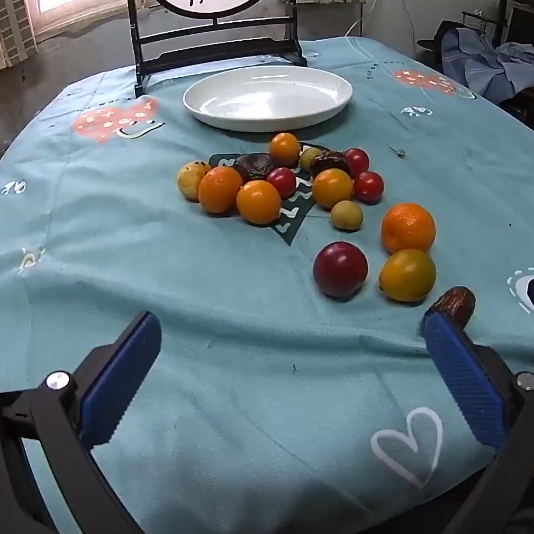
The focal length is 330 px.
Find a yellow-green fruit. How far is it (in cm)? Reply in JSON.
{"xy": [188, 178], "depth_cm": 29.9}
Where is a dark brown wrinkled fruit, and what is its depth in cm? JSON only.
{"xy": [329, 159], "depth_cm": 30.2}
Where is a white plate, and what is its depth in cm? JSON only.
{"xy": [261, 97], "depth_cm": 49.6}
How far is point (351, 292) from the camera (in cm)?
22.1
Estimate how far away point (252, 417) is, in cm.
15.5
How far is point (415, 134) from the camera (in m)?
0.408
